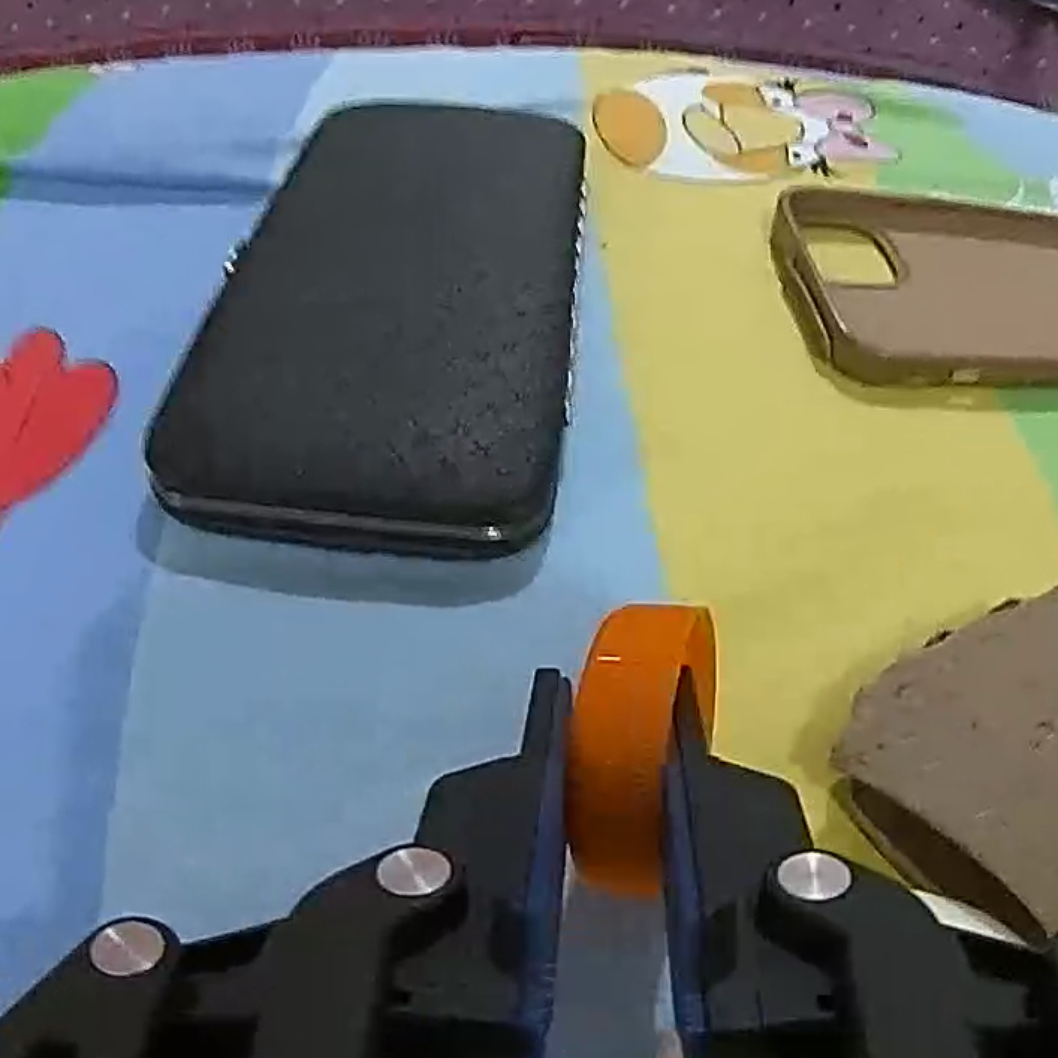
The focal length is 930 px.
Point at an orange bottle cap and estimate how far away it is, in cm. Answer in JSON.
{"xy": [648, 657], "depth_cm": 11.1}
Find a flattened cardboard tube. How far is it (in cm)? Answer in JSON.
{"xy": [1030, 747], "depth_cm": 12.1}
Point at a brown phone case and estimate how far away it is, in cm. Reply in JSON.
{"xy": [1000, 298], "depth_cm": 24.4}
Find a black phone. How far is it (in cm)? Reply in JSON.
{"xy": [371, 328], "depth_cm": 18.8}
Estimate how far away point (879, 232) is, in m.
0.259
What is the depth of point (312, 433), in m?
0.168
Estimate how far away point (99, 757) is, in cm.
12.9
